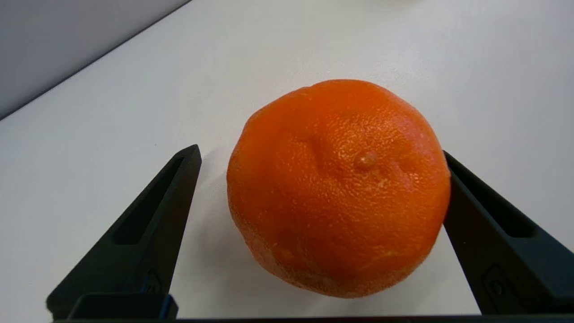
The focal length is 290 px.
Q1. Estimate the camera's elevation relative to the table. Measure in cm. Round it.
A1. ~15 centimeters

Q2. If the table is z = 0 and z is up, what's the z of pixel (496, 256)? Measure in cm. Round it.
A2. ~7 centimeters

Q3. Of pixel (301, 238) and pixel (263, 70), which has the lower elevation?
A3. pixel (263, 70)

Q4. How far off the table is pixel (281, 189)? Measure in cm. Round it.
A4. ~7 centimeters

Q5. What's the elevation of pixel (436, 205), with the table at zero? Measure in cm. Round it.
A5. ~7 centimeters

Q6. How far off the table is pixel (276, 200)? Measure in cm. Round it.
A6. ~7 centimeters

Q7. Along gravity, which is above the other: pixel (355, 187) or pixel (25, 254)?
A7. pixel (355, 187)

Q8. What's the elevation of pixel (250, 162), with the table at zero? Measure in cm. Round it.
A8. ~6 centimeters

